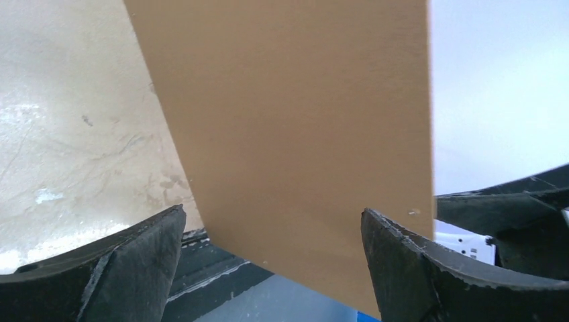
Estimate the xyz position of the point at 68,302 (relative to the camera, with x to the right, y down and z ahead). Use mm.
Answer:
(-51, 32, 66)

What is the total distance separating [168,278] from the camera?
124mm

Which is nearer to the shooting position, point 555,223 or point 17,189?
point 555,223

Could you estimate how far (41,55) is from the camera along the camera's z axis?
0.824 ft

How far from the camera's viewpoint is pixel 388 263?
0.107 metres

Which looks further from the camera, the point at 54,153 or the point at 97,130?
the point at 97,130

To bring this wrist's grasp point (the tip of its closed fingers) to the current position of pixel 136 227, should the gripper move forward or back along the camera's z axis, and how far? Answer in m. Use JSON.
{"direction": "back", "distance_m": 0.041}

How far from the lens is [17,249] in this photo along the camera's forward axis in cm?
24.6

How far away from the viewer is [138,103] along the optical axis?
0.323 metres

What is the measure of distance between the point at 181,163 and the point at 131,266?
0.964 feet

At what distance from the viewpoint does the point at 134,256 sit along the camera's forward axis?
0.095 metres

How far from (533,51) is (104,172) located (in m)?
0.861

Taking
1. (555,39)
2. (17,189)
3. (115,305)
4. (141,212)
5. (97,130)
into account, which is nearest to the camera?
(115,305)

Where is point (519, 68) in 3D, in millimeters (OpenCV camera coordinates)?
(532, -221, 658)

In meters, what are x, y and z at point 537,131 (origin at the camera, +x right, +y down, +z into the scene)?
(0.561, -0.072, 0.644)

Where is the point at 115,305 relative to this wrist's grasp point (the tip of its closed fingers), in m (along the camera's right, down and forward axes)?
(-0.043, 0.018, -0.064)

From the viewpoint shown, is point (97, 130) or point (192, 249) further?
point (192, 249)

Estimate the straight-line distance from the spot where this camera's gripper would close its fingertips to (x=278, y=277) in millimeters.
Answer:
461

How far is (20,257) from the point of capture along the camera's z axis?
24.8 cm

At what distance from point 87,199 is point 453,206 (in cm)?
32.9

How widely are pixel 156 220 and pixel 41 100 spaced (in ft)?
0.754

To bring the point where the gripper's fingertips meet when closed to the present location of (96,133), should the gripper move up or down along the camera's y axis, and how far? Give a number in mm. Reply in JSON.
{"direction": "up", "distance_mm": 55}

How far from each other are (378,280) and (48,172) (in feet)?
0.969

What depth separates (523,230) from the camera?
206mm

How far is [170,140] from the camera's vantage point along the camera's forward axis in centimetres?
35.7

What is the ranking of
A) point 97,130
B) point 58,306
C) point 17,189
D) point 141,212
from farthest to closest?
1. point 141,212
2. point 97,130
3. point 17,189
4. point 58,306

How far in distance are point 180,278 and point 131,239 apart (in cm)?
33.2
